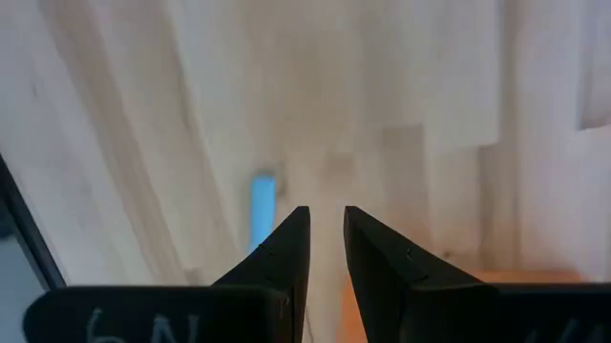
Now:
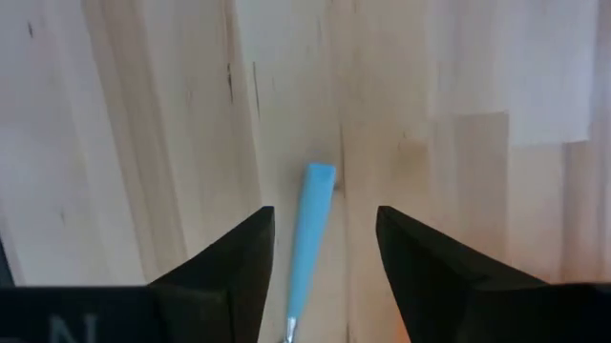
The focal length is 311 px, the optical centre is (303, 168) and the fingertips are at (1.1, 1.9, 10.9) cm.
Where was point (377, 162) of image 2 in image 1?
[312, 171]
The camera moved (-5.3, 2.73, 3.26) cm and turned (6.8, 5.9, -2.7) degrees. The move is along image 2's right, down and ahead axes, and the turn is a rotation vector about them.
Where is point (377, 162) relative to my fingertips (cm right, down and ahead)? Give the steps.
In image 1: (312, 171)
Lens distortion: small
Corrected for the turn = (312, 171) rotated by (-6.8, -5.9, 2.7) degrees = (279, 208)
Disparity in x = 279 - 377 = -98 px
Pixels from centre = 279 - 303 = -24 px
Depth = (focal length · move right - pixels from centre · move ahead) / disparity = (311 · (-5.3) - (-24) · 3.26) / (-98) = (-1648.3 - (-78.24)) / (-98) = -1570.06 / (-98) = 16.0 cm
Right of the camera = (x - centre x) · depth / focal length = (377 - 303) · 16.0 / 311 = 3.8 cm
Down from the camera = (y - centre y) · depth / focal length = (162 - 168) · 16.0 / 311 = -0.3 cm
From the fingertips = (right, down, depth) - fingertips = (3.8, -0.3, 16.0) - (1.1, 1.9, 10.9) = (2.7, -2.2, 5.1) cm
Is that point where the fingertips would close? no
